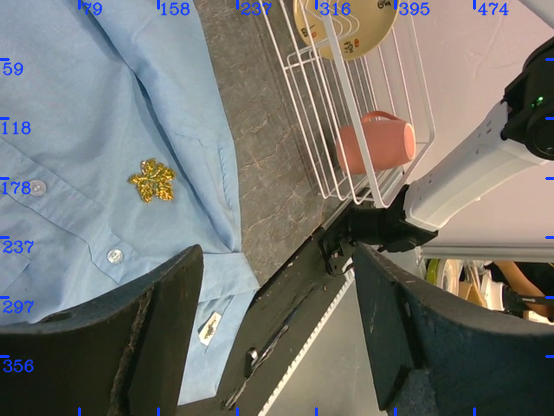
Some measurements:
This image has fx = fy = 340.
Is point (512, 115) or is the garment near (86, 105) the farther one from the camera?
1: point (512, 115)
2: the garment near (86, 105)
1: point (512, 115)
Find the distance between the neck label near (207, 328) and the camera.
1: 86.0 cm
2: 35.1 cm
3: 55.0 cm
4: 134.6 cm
2: 35.1 cm
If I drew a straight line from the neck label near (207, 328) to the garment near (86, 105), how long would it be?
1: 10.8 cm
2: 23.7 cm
2: 23.7 cm
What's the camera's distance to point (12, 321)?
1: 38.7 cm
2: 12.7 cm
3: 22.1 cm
3: 22.1 cm
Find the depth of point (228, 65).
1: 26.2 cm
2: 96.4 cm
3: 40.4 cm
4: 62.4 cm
3: 40.4 cm
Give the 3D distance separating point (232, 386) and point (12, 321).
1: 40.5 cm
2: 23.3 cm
2: 23.3 cm
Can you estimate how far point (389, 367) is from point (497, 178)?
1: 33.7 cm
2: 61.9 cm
1: 33.7 cm
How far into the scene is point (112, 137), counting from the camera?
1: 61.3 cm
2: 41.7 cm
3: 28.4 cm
3: 28.4 cm
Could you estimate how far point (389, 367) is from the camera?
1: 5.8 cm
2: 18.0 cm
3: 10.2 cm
3: 10.2 cm
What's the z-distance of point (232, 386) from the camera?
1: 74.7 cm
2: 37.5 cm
2: 37.5 cm
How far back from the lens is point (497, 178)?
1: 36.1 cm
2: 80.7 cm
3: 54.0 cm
1: 36.1 cm
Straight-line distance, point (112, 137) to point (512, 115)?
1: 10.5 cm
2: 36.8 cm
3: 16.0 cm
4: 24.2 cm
2: 36.8 cm
